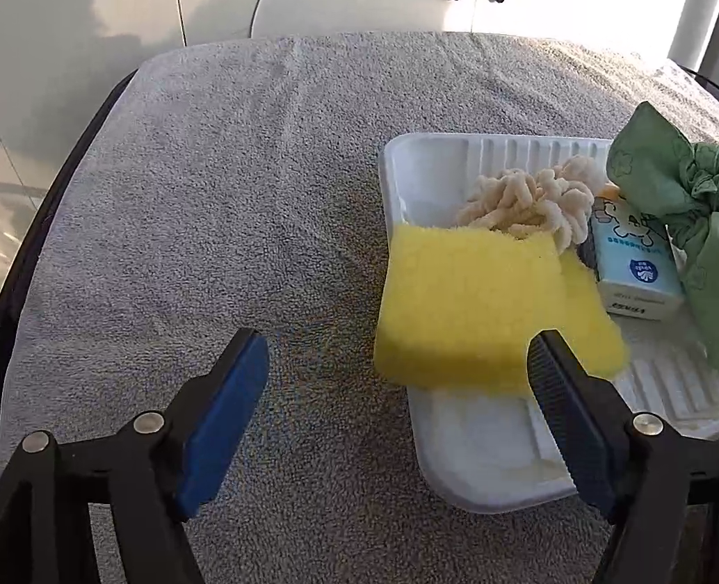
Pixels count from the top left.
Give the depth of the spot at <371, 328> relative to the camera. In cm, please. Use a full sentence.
The camera sees the spot at <371, 328> at a depth of 19.4 cm.
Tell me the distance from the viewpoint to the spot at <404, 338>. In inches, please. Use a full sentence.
The distance between the lens and the spot at <404, 338> is 5.1 in.
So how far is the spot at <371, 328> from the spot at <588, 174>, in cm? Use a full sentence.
The distance separating the spot at <371, 328> and the spot at <588, 174> is roughly 12.3 cm.
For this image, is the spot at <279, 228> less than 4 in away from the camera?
No
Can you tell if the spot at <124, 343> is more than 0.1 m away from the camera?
Yes
